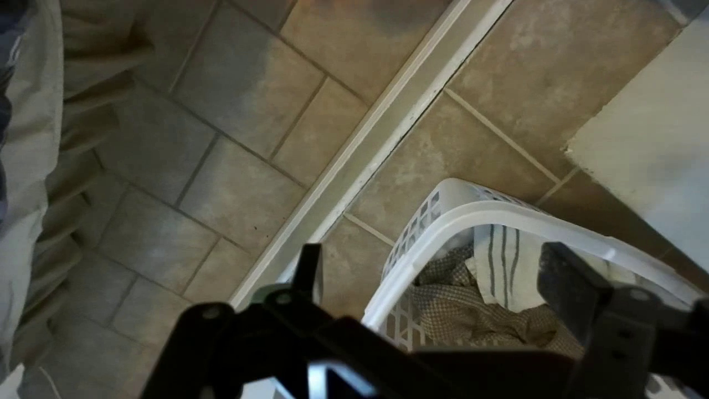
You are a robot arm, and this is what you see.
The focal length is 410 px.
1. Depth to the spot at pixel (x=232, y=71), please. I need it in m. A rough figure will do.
Approximately 1.05 m.
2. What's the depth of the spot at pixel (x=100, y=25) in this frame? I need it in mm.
It's roughly 869 mm from the lens.
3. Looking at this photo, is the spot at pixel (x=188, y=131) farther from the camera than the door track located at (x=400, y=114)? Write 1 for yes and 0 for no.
1
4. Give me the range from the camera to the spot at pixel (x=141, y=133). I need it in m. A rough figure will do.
Roughly 1.15 m from the viewpoint.
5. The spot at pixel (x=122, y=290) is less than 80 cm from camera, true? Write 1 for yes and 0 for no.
0
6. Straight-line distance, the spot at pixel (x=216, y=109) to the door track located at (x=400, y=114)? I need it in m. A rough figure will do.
Looks like 0.56 m.
